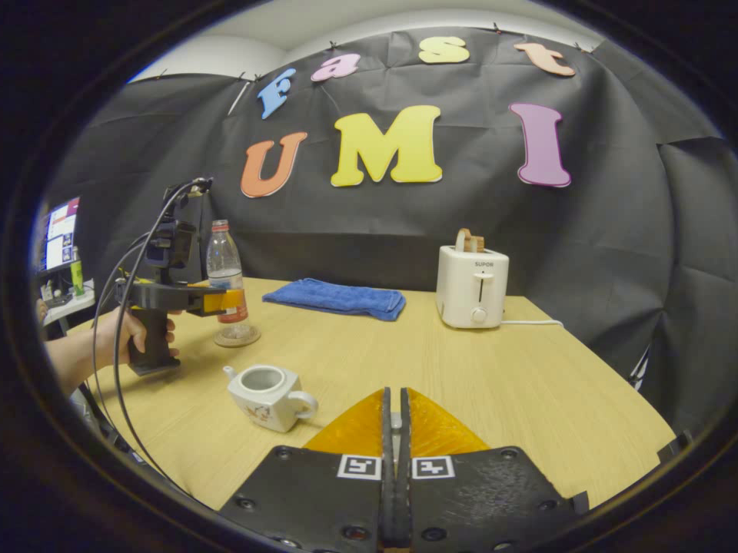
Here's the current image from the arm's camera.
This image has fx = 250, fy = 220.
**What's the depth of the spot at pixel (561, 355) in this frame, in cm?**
Its depth is about 29.4 cm.

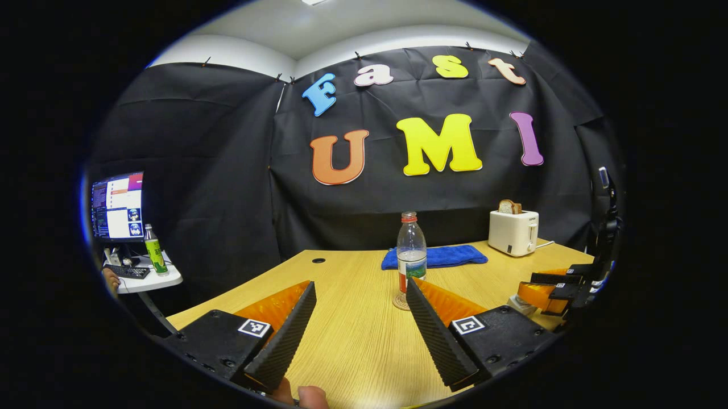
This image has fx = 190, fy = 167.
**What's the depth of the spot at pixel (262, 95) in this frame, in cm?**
Its depth is about 84.0 cm.

